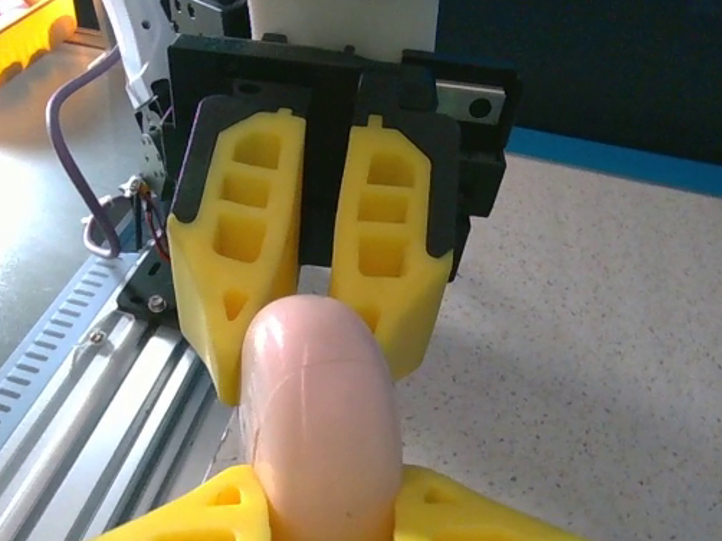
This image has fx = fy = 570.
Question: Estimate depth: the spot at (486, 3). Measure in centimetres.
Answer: Its depth is about 62.2 centimetres.

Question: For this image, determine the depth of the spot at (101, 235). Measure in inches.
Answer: Around 19.0 inches.

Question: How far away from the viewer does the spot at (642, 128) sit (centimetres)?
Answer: Estimated at 67.9 centimetres.

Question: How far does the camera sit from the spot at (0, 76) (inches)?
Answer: It's roughly 25.5 inches from the lens.

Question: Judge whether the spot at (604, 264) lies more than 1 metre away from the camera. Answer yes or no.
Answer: no

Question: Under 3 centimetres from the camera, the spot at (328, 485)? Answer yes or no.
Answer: no

